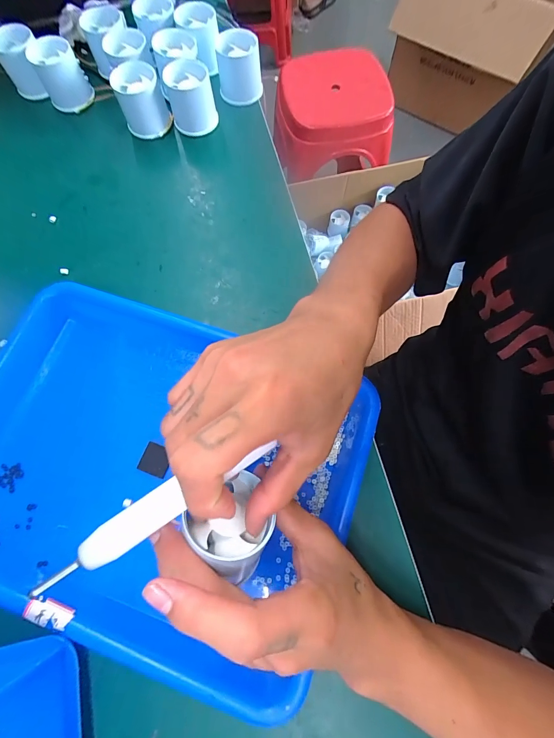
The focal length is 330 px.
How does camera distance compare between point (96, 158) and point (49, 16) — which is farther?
point (49, 16)

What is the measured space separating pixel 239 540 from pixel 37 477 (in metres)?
0.218

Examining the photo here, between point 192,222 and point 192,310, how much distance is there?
114 millimetres

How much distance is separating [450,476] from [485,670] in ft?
0.668

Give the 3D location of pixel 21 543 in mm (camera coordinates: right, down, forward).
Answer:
(-209, 143, 267)

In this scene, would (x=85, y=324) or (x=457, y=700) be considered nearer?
(x=457, y=700)

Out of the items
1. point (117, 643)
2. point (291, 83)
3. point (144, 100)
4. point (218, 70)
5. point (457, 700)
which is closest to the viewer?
point (457, 700)

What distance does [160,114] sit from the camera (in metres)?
0.393

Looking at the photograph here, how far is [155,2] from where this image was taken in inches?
16.45

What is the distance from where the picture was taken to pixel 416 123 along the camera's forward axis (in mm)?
1268

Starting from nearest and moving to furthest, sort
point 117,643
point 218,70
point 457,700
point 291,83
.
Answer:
point 457,700
point 117,643
point 218,70
point 291,83

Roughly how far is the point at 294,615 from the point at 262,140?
47.7cm

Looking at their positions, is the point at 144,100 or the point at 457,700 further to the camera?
the point at 144,100

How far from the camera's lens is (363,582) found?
194 millimetres

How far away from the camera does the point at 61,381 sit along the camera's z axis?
12.04 inches

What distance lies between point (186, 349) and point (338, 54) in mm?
942

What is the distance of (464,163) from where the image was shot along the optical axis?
0.228m

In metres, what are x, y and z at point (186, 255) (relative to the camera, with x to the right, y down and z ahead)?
(-0.099, -0.124, 0.358)

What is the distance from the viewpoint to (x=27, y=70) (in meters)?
0.395

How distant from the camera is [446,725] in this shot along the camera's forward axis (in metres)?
0.193

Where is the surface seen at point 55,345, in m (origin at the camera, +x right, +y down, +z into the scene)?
(-0.209, -0.022, 0.309)

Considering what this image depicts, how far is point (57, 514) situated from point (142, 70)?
19.02 inches

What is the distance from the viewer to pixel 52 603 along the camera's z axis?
237 mm
